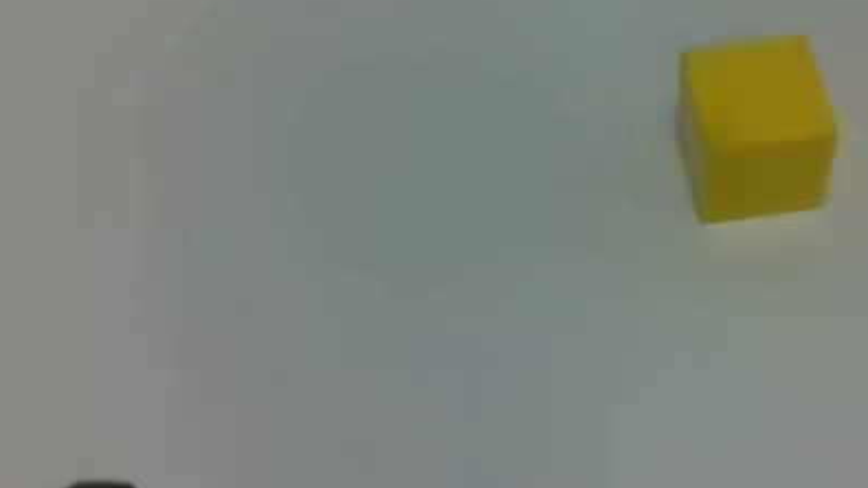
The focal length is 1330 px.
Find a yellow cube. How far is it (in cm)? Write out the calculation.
Location: (754, 104)
Opposite edges: (746, 43), (770, 213)
Size in pixels = √((770 − 746)² + (213 − 43)²) = 172 px
Actual size ≈ 5.4 cm
Distance from the camera = focal length × actual size ÷ size in pixels = 1330 × 5.4 ÷ 172 = 41.8 cm
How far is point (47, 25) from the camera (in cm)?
46.8
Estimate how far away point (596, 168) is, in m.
0.433
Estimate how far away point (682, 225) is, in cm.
42.0
